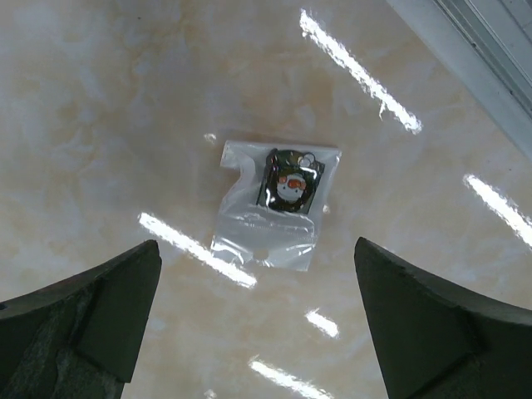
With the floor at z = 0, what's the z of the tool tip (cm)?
2.3 cm

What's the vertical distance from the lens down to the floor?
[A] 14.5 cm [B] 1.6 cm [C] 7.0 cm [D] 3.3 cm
A

